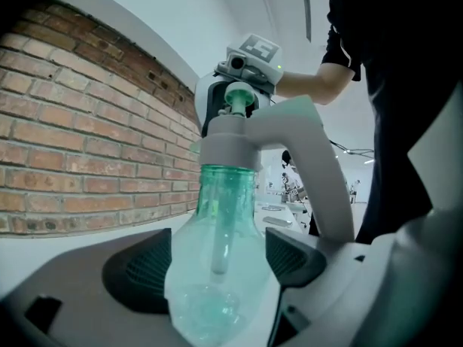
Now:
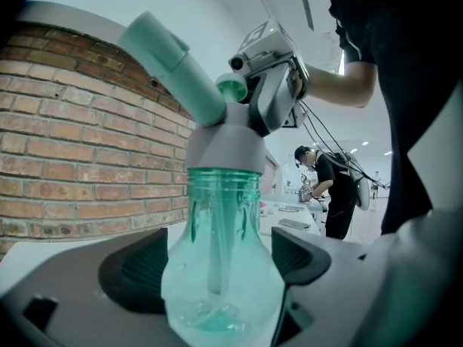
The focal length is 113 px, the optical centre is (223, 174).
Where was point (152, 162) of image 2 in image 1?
[143, 155]
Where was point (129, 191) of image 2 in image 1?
[118, 184]
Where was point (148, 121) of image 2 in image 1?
[142, 114]
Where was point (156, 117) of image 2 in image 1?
[150, 110]
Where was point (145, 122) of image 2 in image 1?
[139, 114]
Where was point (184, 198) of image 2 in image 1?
[173, 194]
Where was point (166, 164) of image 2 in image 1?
[156, 158]
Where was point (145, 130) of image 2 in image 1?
[139, 122]
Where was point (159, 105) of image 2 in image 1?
[155, 98]
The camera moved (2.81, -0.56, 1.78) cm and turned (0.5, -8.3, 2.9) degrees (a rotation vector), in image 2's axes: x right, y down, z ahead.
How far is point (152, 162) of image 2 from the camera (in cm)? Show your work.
Match in image 1: (143, 155)
Lens distortion: too large to triangulate
Depth by eye ≈ 40.4 cm
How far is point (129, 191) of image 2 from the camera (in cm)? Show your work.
Match in image 1: (118, 184)
Lens distortion: too large to triangulate
Depth by eye ≈ 32.8 cm
